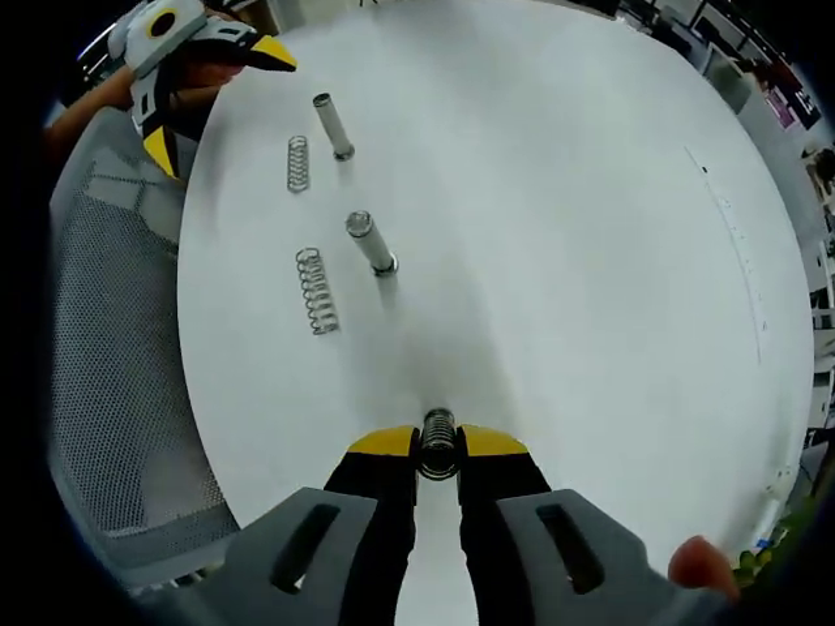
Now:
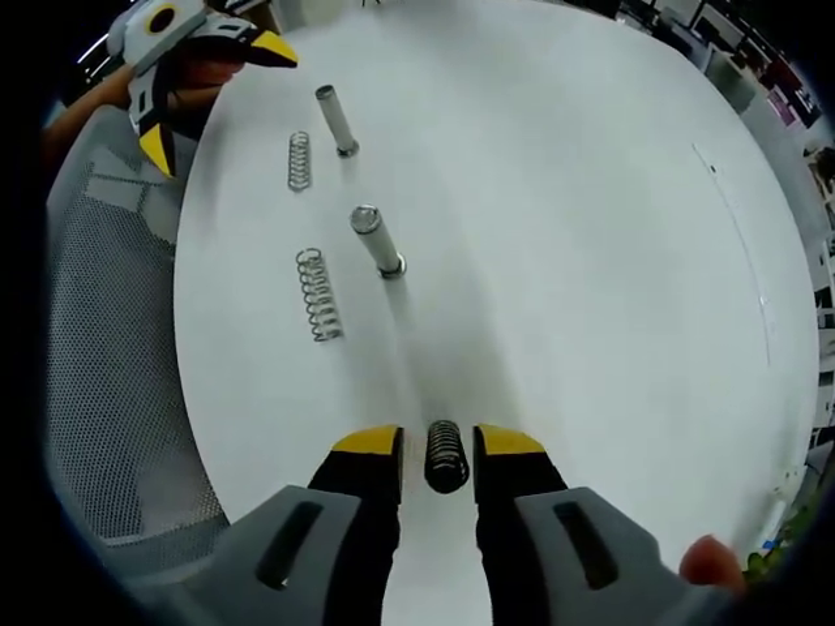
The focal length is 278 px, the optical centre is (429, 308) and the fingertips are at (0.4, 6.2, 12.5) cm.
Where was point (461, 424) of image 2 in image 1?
[456, 416]
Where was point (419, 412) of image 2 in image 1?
[415, 404]
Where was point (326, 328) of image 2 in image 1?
[324, 323]
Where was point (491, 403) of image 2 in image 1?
[485, 397]
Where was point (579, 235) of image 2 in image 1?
[568, 237]
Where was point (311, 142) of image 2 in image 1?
[308, 146]
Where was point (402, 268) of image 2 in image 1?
[394, 266]
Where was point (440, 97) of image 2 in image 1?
[434, 101]
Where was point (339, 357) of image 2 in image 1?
[337, 350]
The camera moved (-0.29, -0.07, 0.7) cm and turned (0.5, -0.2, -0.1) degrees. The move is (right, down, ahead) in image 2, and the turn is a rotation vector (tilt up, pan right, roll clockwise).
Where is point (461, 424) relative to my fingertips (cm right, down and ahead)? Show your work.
Same point in image 1: (456, 416)
Lens distortion: small
Corrected for the turn = (456, 416) rotated by (-0.5, 0.2, 0.1) degrees = (457, 419)
Shift in y = 419 - 424 = -5 px, too small to triangulate
Estimated depth ≈ 13.4 cm
Right of the camera ≈ 1.6 cm
Down from the camera ≈ 6.0 cm
Offset = (right, down, depth) - fingertips = (1.6, 6.0, 13.4) - (0.4, 6.2, 12.5) = (1.2, -0.2, 0.9) cm
Would the fingertips close on that exact spot? maybe
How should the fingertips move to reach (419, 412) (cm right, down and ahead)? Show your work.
Same point in image 1: (415, 404)
Lens distortion: small
Corrected for the turn = (415, 404) rotated by (-0.5, 0.2, 0.1) degrees = (416, 407)
Shift in y = 407 - 412 = -5 px, too small to triangulate
Estimated depth ≈ 13.6 cm
Right of the camera ≈ -0.5 cm
Down from the camera ≈ 5.4 cm
Offset = (right, down, depth) - fingertips = (-0.5, 5.4, 13.6) - (0.4, 6.2, 12.5) = (-0.9, -0.8, 1.1) cm
Would the fingertips close on that exact spot? maybe
